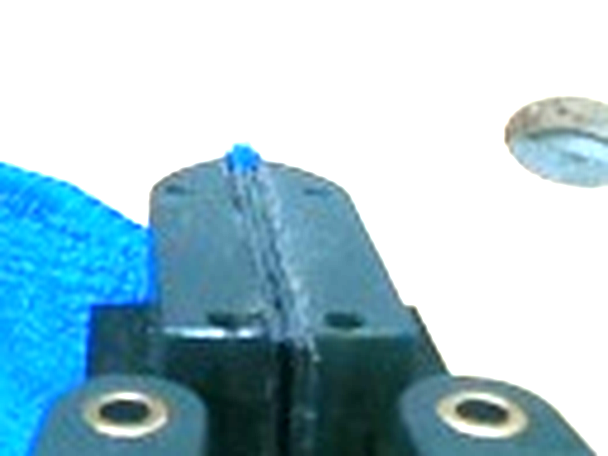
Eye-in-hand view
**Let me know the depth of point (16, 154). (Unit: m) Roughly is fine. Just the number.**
0.39

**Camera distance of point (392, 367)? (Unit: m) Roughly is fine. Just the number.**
0.08

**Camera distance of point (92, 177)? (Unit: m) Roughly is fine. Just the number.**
0.38

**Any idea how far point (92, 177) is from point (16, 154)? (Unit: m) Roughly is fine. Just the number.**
0.03

